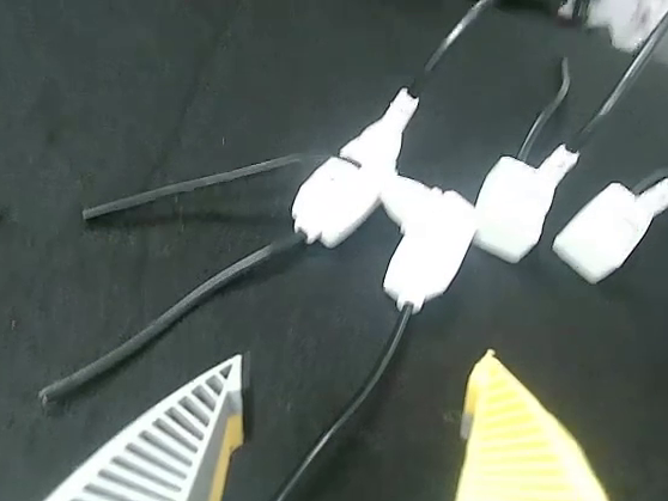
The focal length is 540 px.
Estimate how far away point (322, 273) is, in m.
0.247
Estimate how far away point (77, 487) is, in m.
0.086
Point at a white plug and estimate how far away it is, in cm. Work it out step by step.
Position in the image: (602, 236)
Opposite edges: (593, 199), (639, 240)
Span in pixels = sqrt((639 - 593)^2 + (240 - 199)^2) = 62 px
Physical span: about 3.0 cm
Distance = focal length * physical span / span in pixels = 540 * 3.0 / 62 = 26.1 cm
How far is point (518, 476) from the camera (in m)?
0.090
